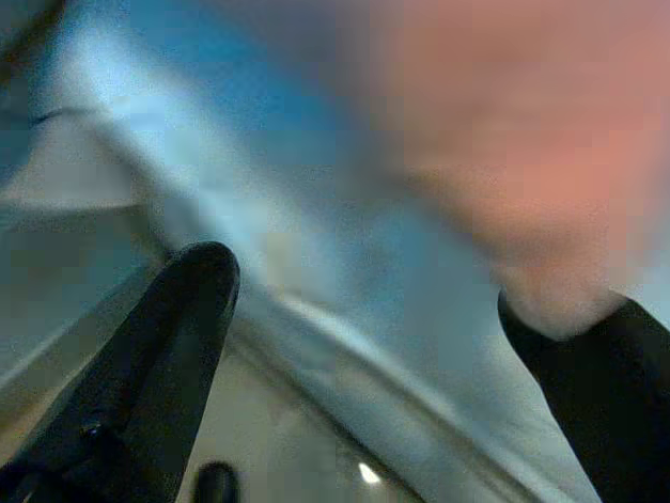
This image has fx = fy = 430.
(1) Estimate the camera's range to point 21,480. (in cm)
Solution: around 4.8 cm
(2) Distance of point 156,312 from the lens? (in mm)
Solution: around 72 mm
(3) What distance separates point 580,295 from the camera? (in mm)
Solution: around 73 mm
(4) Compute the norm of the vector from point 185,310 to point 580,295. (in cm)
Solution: around 6.7 cm
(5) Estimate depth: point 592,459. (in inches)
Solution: around 3.0 in
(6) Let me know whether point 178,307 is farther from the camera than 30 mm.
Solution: yes
